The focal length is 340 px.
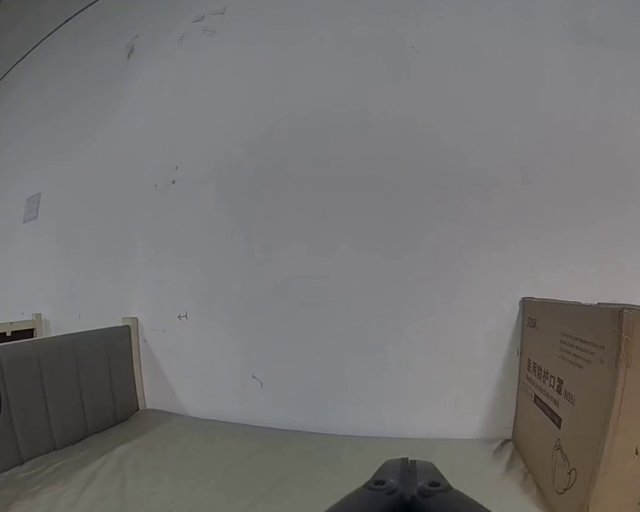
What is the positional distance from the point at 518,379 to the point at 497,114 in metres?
0.950

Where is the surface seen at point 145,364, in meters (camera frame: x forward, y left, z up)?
(1.347, 0.788, -0.427)

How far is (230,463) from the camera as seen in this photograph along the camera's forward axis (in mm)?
854

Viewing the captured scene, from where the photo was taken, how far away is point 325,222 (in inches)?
46.65

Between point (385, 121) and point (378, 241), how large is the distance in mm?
438

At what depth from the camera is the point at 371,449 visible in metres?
0.940

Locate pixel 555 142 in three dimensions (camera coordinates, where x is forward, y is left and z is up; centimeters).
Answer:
(98.9, -80.3, 45.4)

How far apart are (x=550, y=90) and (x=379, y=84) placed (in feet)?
2.131

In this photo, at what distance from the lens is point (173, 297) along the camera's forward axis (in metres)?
1.328

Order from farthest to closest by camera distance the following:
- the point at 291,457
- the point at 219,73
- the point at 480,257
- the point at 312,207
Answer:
the point at 219,73 > the point at 312,207 > the point at 480,257 > the point at 291,457

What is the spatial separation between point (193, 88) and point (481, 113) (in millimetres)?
1218

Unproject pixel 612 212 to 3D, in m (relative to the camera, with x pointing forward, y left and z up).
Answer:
(0.903, -1.012, 0.212)

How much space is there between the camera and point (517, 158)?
1.025 metres

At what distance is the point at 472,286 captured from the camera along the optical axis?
1.029 metres

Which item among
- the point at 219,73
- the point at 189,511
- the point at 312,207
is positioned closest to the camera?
the point at 189,511

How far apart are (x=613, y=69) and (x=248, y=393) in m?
1.985

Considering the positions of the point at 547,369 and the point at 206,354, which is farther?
the point at 206,354

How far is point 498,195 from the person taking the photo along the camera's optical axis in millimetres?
1033

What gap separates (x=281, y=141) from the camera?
1267mm

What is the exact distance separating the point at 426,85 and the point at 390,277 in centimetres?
73.0

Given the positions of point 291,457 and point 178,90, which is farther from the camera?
point 178,90

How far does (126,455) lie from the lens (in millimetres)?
851

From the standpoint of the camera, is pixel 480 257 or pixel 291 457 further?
pixel 480 257
